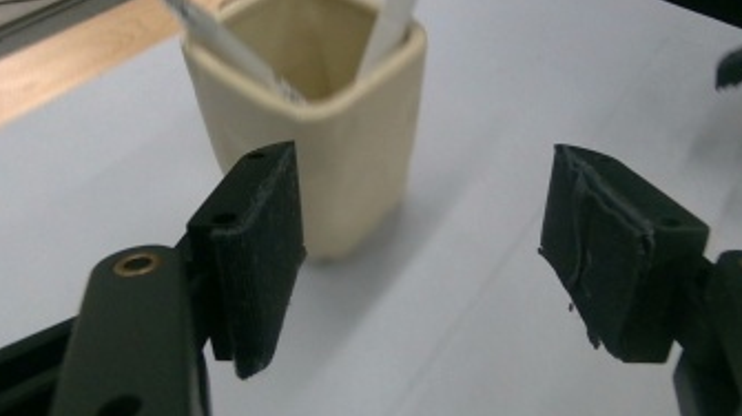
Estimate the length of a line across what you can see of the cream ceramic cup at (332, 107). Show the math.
Physical size ≈ 11.8 cm
Edges: (228, 6), (407, 181)
Size in the image = √((407 - 228)² + (181 - 6)²) = 250 px
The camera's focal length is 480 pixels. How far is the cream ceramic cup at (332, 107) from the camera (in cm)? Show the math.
Depth = focal length · physical size / size in the image = 480 · 11.8 / 250 = 22.7 cm
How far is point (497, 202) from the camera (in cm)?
29.1
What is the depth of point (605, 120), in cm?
34.0
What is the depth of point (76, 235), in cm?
25.8
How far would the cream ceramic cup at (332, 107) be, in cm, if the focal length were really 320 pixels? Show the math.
Depth = focal length · physical size / size in the image = 320 · 11.8 / 250 = 15.1 cm
